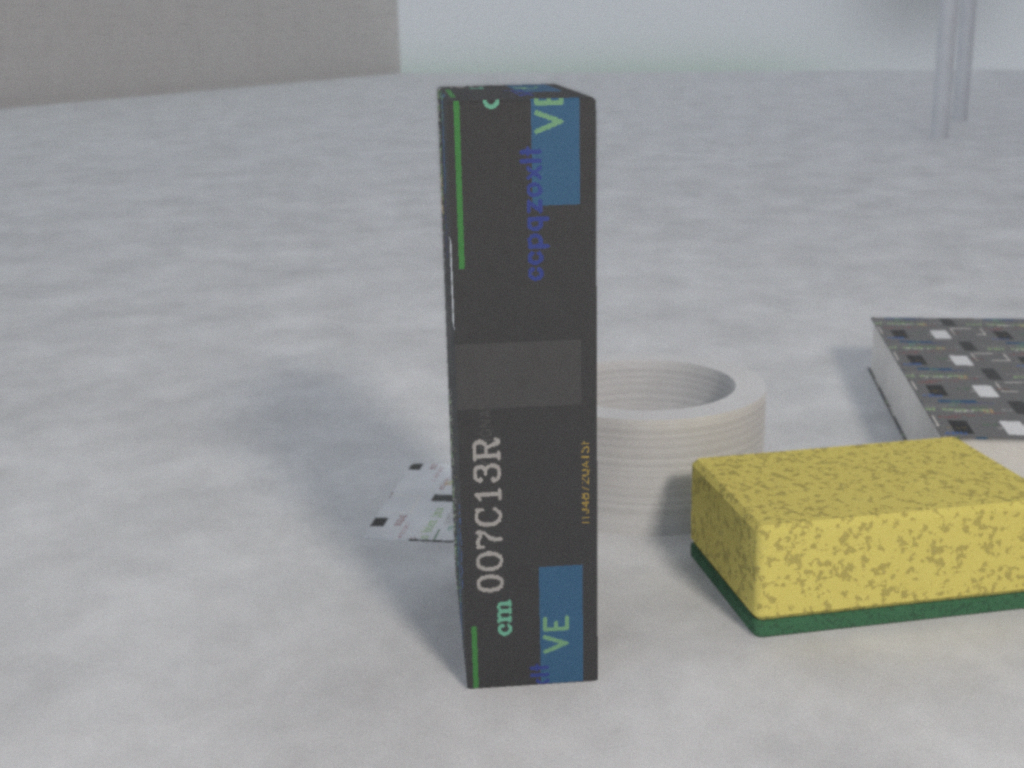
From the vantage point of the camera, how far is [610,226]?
4.016ft

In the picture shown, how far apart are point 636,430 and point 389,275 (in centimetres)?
56.4

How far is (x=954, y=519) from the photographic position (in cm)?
40.3

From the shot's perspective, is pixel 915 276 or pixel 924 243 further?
pixel 924 243

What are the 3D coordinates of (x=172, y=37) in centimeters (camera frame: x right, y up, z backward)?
(-112.3, 114.6, -407.8)

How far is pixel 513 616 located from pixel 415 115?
2563 millimetres

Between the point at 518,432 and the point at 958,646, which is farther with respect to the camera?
the point at 958,646

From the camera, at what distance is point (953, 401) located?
0.543 m

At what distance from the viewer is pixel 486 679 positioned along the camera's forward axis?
14.74 inches

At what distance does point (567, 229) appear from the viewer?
33.8 cm

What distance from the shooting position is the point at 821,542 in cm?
39.6

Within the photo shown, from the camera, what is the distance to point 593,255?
341 mm

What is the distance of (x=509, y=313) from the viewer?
0.343 metres

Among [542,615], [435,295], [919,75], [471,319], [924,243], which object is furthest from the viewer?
[919,75]

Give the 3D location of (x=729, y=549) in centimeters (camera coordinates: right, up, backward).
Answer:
(7.4, -5.6, -42.0)

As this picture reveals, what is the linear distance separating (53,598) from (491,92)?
0.241m

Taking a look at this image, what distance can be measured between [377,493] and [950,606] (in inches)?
9.48
